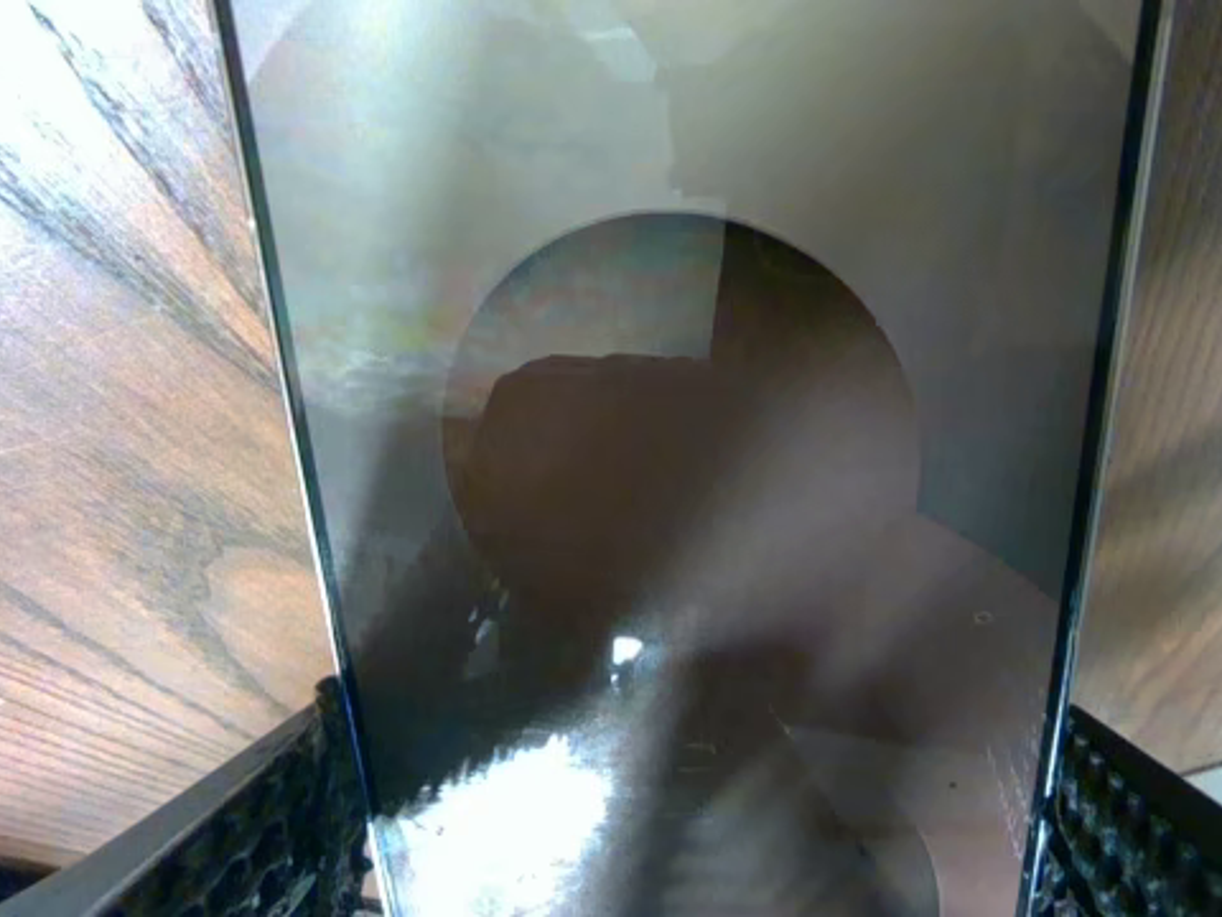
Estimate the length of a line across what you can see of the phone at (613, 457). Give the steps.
Actual size ~ 7.9 cm
Edges: (299, 457), (1101, 457)
Size in the image = 1101 - 299 = 802 px
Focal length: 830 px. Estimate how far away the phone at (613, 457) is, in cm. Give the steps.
Depth = focal length * actual size / size in the image = 830 * 7.9 / 802 = 8.2 cm
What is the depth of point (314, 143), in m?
0.073
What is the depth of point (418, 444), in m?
0.082
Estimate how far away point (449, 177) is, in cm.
7.3
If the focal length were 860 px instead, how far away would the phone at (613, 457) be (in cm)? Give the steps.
Depth = focal length * actual size / size in the image = 860 * 7.9 / 802 = 8.5 cm
